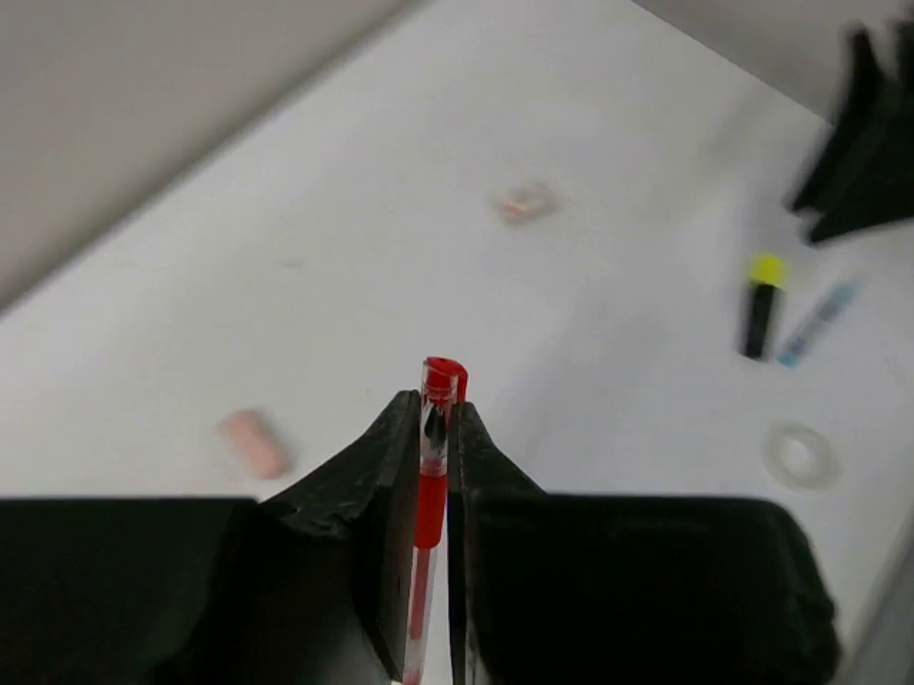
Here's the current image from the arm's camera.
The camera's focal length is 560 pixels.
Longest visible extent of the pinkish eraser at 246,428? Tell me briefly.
around 66 mm
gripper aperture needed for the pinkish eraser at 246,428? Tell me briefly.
30 mm or so.
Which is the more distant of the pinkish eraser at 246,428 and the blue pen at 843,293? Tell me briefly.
The blue pen, by depth.
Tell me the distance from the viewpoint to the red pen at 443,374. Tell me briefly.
Depth: 139 mm.
